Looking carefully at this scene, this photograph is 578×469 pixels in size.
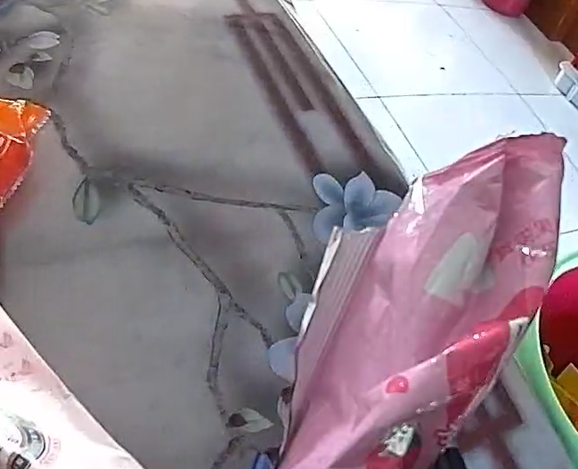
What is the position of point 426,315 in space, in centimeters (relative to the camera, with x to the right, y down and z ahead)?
(2.8, 1.6, 10.7)

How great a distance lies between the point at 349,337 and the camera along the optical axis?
11.7cm

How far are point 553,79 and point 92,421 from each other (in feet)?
7.357

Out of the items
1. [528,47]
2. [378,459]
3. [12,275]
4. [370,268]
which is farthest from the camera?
[528,47]

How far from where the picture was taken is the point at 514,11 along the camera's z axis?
2.220 metres

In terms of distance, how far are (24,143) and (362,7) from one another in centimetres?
197.0

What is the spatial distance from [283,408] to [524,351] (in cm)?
21.8

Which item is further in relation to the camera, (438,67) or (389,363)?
(438,67)

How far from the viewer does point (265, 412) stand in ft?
0.747

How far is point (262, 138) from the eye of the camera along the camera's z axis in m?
0.328

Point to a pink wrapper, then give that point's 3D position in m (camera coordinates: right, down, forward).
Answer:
[413, 409], at (0.023, 0.032, 0.096)

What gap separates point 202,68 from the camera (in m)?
0.361

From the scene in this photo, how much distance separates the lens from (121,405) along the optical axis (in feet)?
0.719

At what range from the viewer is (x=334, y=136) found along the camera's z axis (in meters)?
0.340

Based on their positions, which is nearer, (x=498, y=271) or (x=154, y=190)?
(x=498, y=271)

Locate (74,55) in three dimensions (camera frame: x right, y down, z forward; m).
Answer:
(-0.153, -0.130, 0.355)

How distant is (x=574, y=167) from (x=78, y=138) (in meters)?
1.733

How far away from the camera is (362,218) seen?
0.302 metres
